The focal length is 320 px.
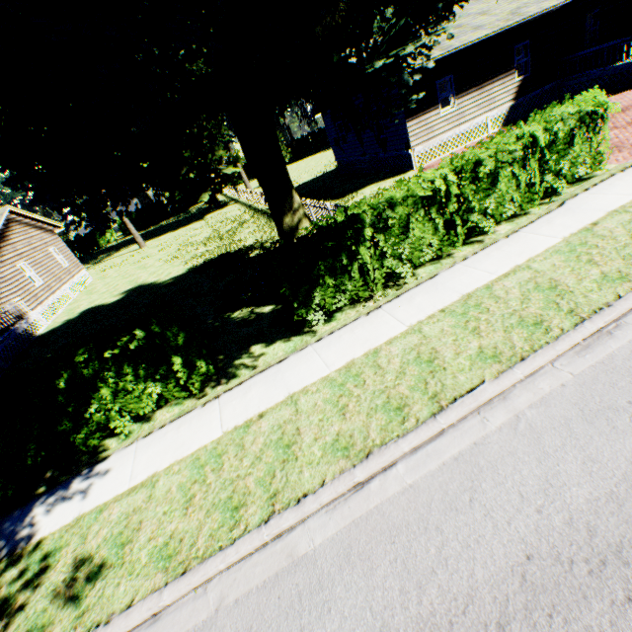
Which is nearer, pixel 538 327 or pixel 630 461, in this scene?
pixel 630 461

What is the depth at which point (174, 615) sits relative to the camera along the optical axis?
3646mm

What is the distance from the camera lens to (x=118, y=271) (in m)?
26.4

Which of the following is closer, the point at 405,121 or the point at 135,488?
the point at 135,488

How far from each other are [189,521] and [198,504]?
24cm

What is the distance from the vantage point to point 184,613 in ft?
11.9

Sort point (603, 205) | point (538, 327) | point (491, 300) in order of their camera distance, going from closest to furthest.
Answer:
point (538, 327) → point (491, 300) → point (603, 205)

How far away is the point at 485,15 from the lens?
16703mm

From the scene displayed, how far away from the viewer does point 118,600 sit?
12.8 ft

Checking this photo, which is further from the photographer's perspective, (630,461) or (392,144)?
(392,144)

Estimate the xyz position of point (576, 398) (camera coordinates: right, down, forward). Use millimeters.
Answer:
(3307, 1048, 4016)

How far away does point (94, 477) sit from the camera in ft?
19.5

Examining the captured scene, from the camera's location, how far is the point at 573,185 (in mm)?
8938

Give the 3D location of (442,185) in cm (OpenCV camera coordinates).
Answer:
(279, -288, 695)

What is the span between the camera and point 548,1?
15.7m

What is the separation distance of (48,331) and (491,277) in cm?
2155

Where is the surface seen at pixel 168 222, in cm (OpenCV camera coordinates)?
(-2215, -1400, 4741)

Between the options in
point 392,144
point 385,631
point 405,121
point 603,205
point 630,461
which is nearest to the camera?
point 385,631

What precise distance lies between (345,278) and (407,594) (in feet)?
18.0

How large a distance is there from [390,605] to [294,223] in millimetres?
7232

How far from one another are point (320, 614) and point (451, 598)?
1.29 m

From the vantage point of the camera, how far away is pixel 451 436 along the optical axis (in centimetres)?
420

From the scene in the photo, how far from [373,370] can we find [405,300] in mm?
2194
